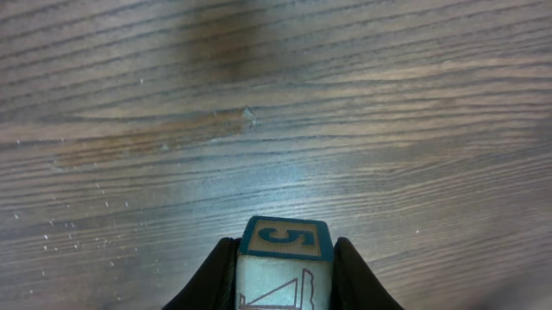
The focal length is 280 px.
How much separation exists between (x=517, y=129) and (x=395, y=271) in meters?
0.155

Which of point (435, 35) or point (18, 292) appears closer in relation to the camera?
point (435, 35)

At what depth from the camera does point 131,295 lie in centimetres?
23.4

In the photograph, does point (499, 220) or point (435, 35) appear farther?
point (499, 220)

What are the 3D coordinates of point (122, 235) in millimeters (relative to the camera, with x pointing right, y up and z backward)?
(-113, -58, -204)

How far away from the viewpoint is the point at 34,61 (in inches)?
5.70

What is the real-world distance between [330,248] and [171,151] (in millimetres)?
129

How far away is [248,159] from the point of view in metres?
0.187

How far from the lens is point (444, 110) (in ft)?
0.614

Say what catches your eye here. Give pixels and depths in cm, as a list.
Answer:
- cube [286, 238]: 8.7 cm

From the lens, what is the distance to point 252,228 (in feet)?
0.300

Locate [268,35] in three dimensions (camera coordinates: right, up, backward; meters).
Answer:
(-0.004, 0.066, -0.153)

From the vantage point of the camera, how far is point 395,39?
0.161 metres

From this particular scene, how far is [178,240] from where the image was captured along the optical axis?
0.697 feet

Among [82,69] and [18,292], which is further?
[18,292]

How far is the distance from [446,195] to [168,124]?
0.706 ft

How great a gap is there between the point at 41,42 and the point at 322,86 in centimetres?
15.1

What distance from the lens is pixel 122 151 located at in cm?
17.4
